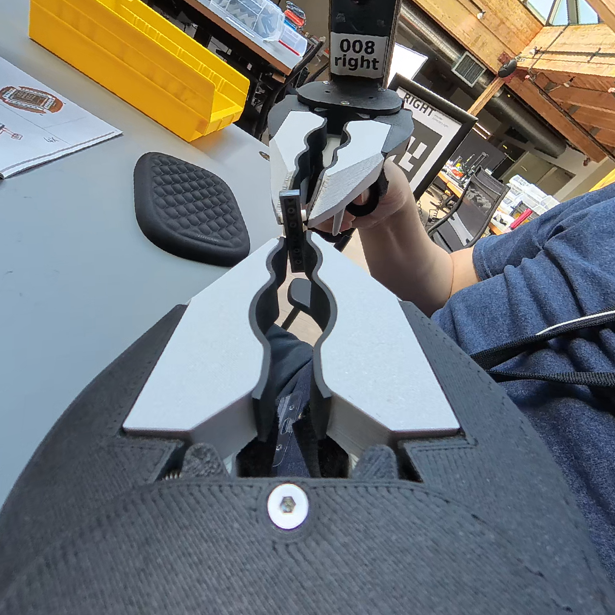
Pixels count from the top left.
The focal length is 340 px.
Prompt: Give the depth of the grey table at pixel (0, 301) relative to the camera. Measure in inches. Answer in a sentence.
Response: The grey table at pixel (0, 301) is at a depth of 8.3 inches.

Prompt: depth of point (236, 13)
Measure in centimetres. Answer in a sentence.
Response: The depth of point (236, 13) is 160.4 centimetres.

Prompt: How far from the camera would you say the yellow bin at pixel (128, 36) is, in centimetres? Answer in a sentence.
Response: The estimated depth of the yellow bin at pixel (128, 36) from the camera is 42.7 centimetres.

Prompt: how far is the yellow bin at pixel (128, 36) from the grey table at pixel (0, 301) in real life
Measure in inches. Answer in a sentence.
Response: The actual distance between the grey table at pixel (0, 301) and the yellow bin at pixel (128, 36) is close to 17.2 inches.

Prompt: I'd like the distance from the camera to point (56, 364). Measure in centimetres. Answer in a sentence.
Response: The camera sees point (56, 364) at a depth of 20.8 centimetres.

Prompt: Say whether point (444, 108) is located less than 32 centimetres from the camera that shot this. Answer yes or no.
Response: No.

